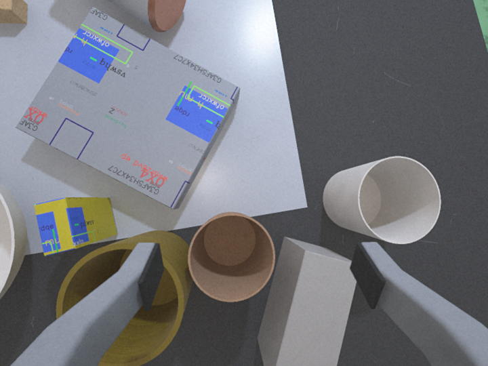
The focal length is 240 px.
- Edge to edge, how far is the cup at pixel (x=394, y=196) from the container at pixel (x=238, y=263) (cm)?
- 8.0 centimeters
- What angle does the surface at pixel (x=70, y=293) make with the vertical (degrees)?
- 1 deg
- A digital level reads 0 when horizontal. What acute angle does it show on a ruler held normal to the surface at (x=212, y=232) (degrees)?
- 90 deg
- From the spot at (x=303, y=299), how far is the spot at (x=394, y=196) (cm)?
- 15.7 centimeters
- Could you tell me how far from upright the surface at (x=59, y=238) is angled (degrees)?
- 90 deg
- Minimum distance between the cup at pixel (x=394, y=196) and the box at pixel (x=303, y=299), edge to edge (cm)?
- 2.9 centimeters
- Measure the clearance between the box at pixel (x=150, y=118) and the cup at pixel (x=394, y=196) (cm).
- 13.8 centimeters
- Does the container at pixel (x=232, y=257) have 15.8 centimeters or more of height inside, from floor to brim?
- no
